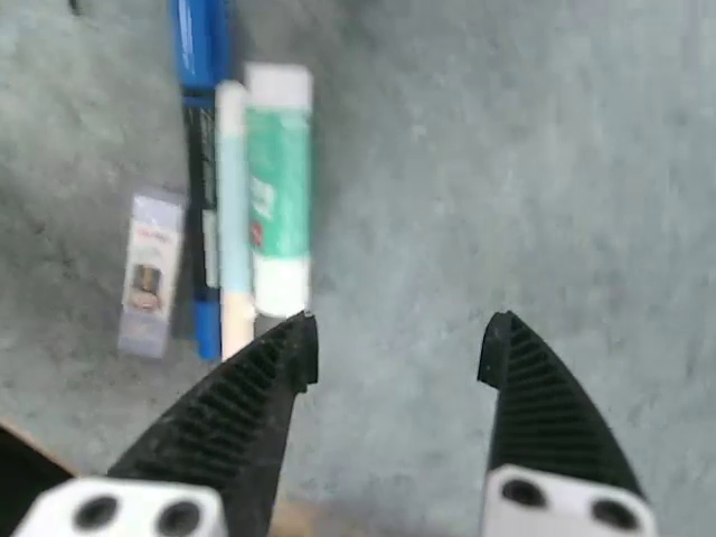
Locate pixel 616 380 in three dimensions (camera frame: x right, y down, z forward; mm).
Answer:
(103, 46, 198)

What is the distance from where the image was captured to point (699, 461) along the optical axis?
21.1 cm

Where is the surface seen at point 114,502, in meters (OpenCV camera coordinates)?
(-0.034, 0.035, 0.073)

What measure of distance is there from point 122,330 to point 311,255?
0.071 meters

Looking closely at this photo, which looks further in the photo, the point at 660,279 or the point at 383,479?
the point at 383,479

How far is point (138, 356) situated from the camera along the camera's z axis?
200 mm

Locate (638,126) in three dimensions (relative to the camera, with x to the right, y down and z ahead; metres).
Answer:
(0.093, -0.043, 0.166)

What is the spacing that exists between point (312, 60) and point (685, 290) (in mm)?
154

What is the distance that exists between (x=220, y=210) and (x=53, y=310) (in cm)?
8.1

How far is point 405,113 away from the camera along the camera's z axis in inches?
6.54

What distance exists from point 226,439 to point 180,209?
9.4 centimetres

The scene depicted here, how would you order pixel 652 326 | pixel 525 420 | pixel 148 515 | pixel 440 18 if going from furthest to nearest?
pixel 652 326, pixel 440 18, pixel 525 420, pixel 148 515

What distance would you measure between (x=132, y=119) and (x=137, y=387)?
0.345 ft

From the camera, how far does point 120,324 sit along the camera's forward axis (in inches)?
7.67

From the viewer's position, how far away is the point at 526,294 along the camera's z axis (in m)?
0.187

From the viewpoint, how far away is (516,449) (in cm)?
8.4

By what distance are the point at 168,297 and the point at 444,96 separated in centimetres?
11.4

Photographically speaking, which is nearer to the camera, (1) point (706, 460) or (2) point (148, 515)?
(2) point (148, 515)

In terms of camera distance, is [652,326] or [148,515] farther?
[652,326]

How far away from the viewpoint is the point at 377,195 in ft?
0.579

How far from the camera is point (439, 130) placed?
168 mm

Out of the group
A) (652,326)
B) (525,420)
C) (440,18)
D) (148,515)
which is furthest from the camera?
(652,326)

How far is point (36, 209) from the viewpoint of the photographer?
179 mm
